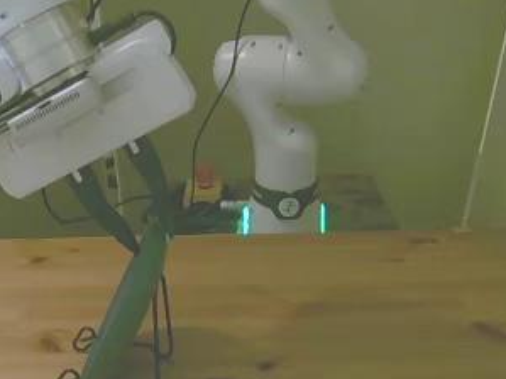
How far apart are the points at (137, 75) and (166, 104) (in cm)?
3.4
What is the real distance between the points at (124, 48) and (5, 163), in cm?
15.5
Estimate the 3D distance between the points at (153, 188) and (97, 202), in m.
0.056
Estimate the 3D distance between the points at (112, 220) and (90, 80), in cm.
13.2
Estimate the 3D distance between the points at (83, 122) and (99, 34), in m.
0.075
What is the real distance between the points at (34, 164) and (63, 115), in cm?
5.4
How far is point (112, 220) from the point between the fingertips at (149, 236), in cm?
4.0
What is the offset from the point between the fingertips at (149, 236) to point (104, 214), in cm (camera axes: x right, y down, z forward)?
-4.3, -2.0, -1.6
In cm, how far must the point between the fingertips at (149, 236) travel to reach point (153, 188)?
5.3
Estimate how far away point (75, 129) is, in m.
0.587
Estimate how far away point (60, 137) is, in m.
0.592
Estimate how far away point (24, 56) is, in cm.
53.9
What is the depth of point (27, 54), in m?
0.538
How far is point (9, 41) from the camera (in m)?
0.536
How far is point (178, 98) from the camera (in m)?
0.564
